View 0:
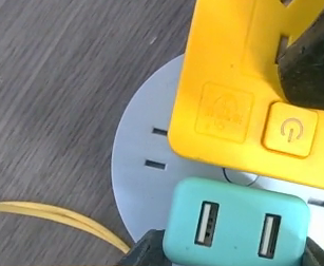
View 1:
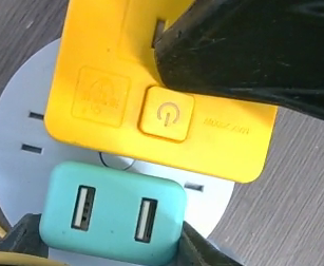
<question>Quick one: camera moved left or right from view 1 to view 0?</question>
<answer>Left.</answer>
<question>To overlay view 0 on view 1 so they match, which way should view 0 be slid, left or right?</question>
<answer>Left.</answer>
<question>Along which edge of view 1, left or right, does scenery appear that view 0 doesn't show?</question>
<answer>Right.</answer>
